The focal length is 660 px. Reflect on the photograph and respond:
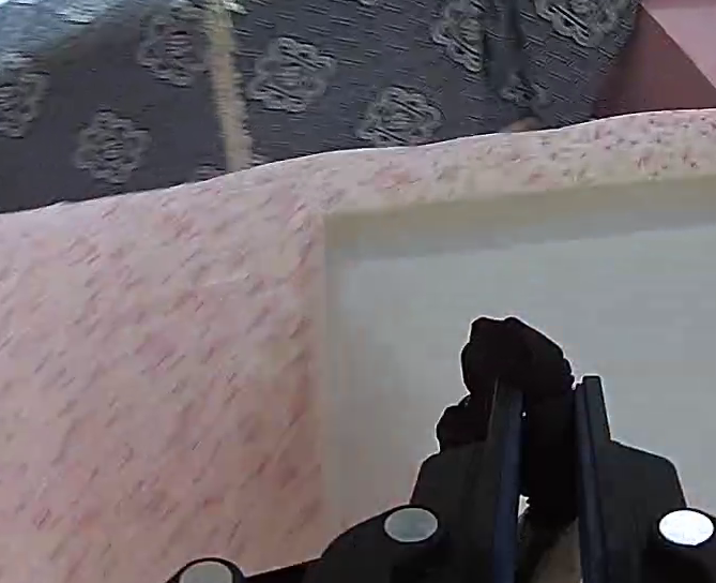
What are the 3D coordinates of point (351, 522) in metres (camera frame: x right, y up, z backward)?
(-0.005, -0.079, -0.220)

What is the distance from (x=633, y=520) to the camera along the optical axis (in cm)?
7.4

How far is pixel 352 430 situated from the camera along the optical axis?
239mm

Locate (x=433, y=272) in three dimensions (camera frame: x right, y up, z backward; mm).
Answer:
(31, 8, -270)

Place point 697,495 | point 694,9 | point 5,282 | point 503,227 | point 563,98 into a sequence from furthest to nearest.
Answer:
point 563,98
point 694,9
point 5,282
point 503,227
point 697,495

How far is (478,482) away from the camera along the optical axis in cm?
8.5

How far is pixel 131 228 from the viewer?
1.040 ft

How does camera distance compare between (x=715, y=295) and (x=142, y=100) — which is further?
(x=142, y=100)

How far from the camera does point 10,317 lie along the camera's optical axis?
299mm

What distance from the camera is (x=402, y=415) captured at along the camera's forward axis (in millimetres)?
240

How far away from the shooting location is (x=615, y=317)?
24.6cm

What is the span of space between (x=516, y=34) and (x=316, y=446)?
0.453m

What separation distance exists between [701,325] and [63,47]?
0.531 metres

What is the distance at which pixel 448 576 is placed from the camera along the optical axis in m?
0.073

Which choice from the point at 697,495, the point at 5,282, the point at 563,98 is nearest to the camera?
the point at 697,495

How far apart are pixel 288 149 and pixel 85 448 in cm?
43.2

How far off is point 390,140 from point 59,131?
32.9 cm

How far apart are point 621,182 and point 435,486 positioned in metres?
0.197

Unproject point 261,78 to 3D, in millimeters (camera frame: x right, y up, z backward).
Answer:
(-92, 184, -566)

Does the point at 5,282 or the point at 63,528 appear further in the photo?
the point at 5,282

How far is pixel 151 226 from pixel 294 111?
12.59 inches

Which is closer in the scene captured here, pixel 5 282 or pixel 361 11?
pixel 5 282

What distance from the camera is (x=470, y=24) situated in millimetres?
555
